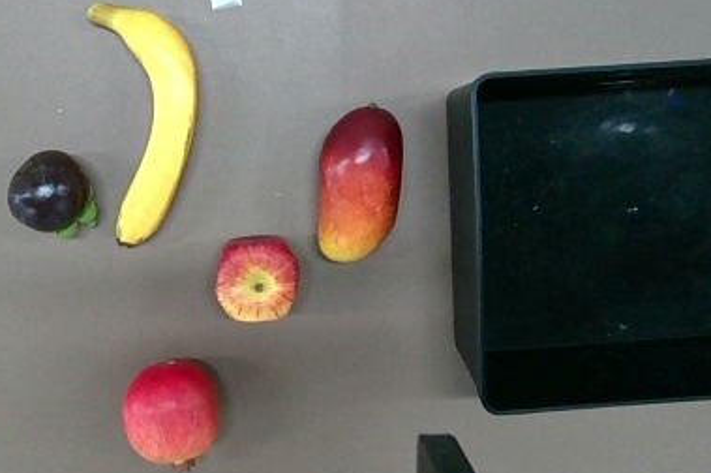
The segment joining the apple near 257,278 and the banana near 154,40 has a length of 8 inches.
